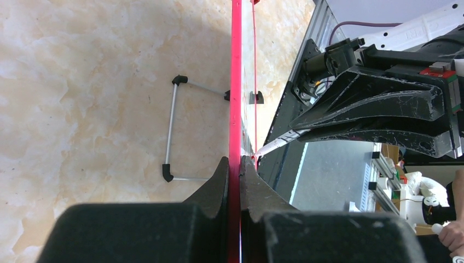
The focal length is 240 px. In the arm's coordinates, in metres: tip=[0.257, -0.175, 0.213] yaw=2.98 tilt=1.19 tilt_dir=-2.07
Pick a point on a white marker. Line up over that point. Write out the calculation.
White marker: pixel (290, 135)
Going straight down, the gripper lands at: (136, 170)
Gap right in the image: about 0.100 m
Gap up in the image: about 0.034 m
Image right, in the arm's axes = (cos(yaw), sin(yaw)) = (cos(2.98), sin(2.98)) = (-0.987, 0.161)
Image up, in the arm's axes = (-sin(yaw), cos(yaw)) = (-0.161, -0.987)
Move = gap right * image right + gap up * image up = 0.100 * (-0.987, 0.161) + 0.034 * (-0.161, -0.987) = (-0.104, -0.017) m
New position = tip + move = (0.257, -0.175) + (-0.104, -0.017) = (0.153, -0.192) m
Distance to move = sqrt((-0.104)^2 + (-0.017)^2) = 0.105 m
Already lined up (within 0.02 m)? 0.105 >= 0.02, so no
